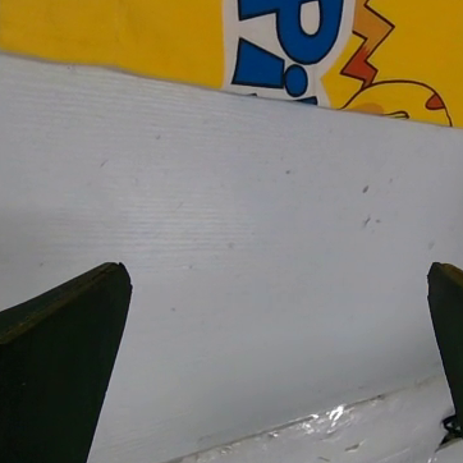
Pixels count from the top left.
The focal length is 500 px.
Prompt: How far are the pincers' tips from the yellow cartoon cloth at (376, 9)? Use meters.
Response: 0.206 m

